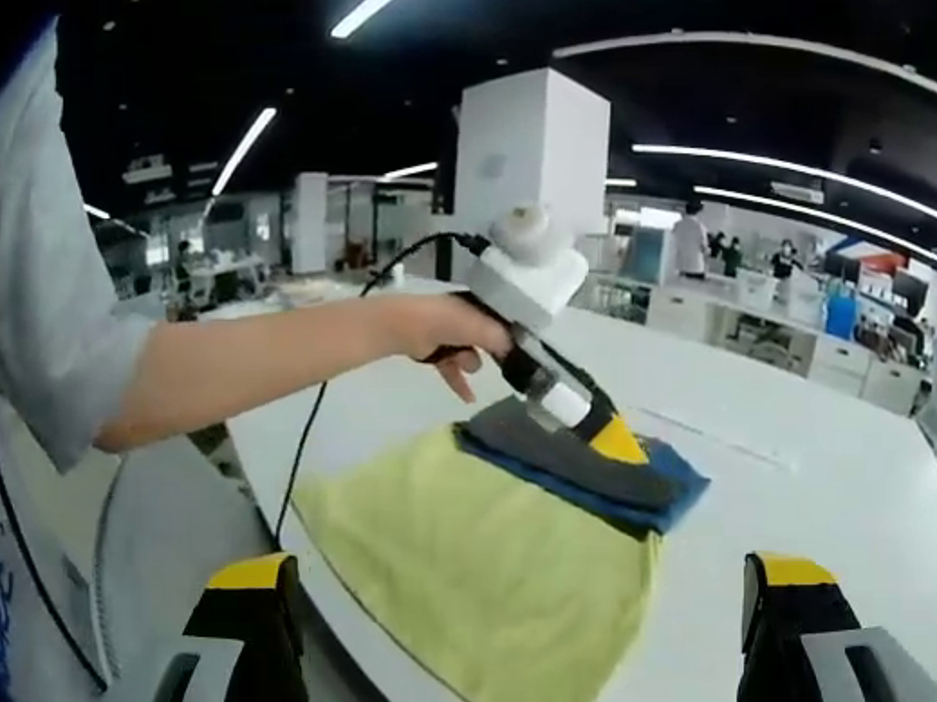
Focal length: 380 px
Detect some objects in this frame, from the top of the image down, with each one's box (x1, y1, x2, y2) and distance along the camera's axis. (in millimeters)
1. white office chair: [186, 276, 215, 309], 3565 mm
2. white cabinet: [646, 287, 711, 343], 2333 mm
3. white cabinet: [809, 336, 870, 397], 1679 mm
4. dark gray cloth: [459, 397, 684, 511], 542 mm

